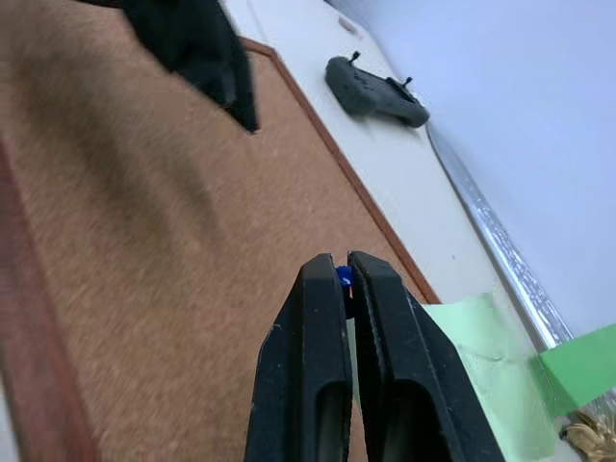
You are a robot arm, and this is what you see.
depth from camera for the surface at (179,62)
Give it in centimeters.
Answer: 16.6
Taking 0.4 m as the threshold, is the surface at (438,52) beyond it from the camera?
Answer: Yes
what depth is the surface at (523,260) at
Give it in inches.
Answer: 20.3
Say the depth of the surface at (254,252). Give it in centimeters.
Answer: 22.0
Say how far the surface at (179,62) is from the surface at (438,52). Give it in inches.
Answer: 24.3
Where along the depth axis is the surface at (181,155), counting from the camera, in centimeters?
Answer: 22.6
